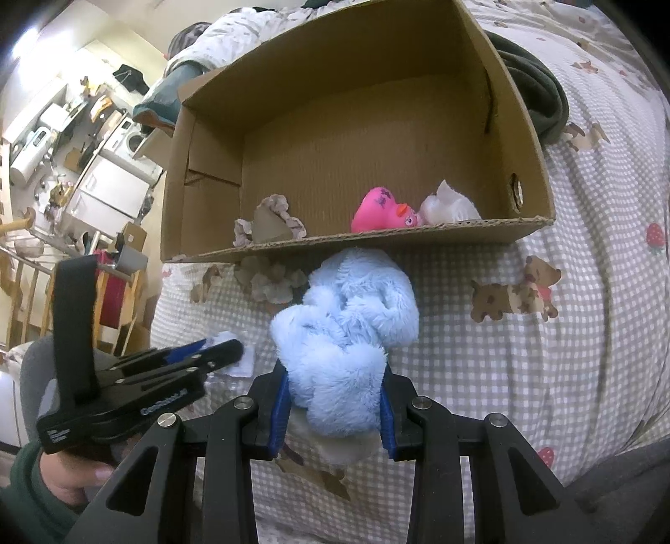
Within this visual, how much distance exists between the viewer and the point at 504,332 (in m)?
0.130

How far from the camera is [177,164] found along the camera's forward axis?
0.199 meters

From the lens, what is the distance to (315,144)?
0.230 m

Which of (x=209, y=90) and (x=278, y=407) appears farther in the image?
(x=209, y=90)

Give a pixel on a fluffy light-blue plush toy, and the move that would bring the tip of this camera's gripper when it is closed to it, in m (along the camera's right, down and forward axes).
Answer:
[345,322], offset (0.004, -0.022, -0.018)

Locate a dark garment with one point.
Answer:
(540, 96)

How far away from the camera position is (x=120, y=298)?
1255 millimetres

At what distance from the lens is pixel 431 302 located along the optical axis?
6.53 inches

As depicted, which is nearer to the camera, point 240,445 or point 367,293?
point 240,445

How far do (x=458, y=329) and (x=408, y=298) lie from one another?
6.1 cm

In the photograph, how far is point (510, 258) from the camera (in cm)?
14.7

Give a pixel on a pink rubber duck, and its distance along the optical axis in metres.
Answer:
(379, 209), 0.164 metres

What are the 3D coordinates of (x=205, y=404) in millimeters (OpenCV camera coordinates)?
(-121, 108, 205)

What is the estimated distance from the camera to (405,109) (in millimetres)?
186

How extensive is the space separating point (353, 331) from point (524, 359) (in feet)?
0.347

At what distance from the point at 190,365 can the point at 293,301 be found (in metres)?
0.091

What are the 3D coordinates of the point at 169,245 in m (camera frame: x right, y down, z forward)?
(-0.151, -0.042, 0.202)

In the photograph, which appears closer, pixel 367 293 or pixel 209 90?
pixel 367 293

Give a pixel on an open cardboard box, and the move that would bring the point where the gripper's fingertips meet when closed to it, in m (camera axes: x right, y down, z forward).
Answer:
(527, 138), offset (0.087, -0.105, -0.053)

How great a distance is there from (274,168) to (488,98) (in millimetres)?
221

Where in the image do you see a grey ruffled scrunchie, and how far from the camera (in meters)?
[272, 220], 0.229 meters

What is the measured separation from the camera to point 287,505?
166mm
